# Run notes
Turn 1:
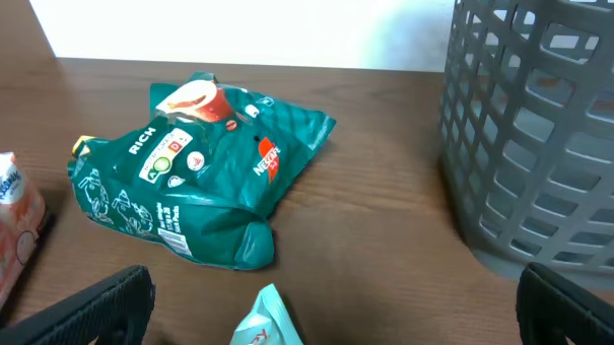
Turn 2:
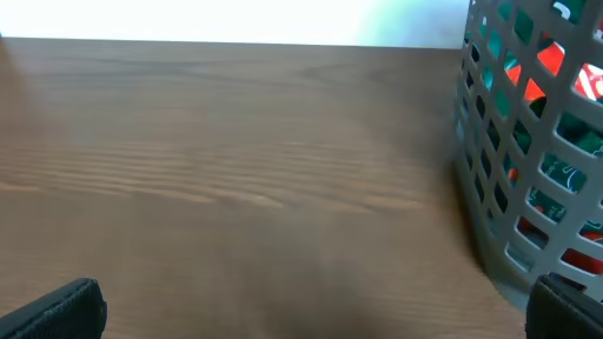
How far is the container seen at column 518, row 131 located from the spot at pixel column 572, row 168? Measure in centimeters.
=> I'd say 3.7 cm.
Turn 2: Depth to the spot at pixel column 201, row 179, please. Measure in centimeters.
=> Depth: 35.3 cm.
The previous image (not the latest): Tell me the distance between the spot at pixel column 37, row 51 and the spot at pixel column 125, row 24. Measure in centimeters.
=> About 18.8 cm, straight-line.
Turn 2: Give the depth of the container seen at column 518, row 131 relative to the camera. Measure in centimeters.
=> About 21.5 cm.
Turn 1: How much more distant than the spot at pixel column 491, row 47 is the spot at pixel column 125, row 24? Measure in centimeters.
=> I'd say 37.5 cm.
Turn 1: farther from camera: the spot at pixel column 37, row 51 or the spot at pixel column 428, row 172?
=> The spot at pixel column 37, row 51 is farther.
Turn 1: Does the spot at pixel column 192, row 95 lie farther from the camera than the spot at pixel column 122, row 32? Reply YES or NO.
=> NO
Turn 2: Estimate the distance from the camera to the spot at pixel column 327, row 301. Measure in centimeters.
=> The depth is 26.1 cm.
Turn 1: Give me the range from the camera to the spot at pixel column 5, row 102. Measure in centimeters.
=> Somewhere near 49.8 cm.
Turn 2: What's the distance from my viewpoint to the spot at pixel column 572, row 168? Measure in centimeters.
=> Maybe 18.5 cm.
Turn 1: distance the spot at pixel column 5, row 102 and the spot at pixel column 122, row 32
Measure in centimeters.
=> They're about 21.8 cm apart.
